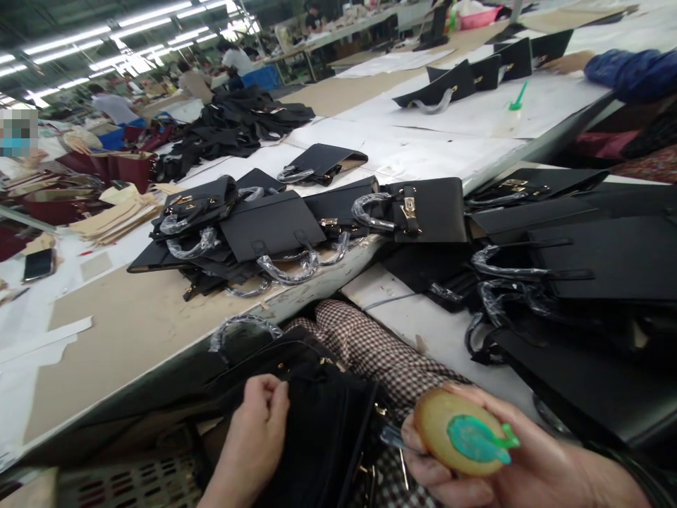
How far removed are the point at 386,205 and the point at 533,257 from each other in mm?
293

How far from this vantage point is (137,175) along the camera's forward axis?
89.1 centimetres

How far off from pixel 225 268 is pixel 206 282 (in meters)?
0.091

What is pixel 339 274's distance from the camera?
0.516 meters

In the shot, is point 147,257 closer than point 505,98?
Yes

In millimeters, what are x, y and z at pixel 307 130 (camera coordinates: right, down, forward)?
(-147, -750, 993)

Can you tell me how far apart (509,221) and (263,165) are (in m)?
0.811

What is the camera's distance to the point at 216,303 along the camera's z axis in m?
0.450

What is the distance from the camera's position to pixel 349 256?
471mm

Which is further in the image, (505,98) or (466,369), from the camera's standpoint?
(505,98)

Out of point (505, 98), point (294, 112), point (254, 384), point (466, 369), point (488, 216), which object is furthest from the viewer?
point (294, 112)

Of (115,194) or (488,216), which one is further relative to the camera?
(115,194)

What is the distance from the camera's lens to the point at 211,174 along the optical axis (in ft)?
2.934

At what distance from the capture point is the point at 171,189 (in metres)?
0.872

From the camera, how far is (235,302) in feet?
1.452

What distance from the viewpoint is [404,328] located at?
0.475 metres

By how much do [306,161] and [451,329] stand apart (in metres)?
0.738

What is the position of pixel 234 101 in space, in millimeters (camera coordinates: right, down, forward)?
(-520, -1006, 1061)

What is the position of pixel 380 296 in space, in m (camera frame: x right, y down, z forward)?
(0.099, 0.133, 0.531)

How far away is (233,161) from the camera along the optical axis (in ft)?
3.130

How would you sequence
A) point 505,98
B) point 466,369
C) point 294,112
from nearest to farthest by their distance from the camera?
point 466,369
point 505,98
point 294,112

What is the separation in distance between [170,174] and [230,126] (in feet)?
1.448

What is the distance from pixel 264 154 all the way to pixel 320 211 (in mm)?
662
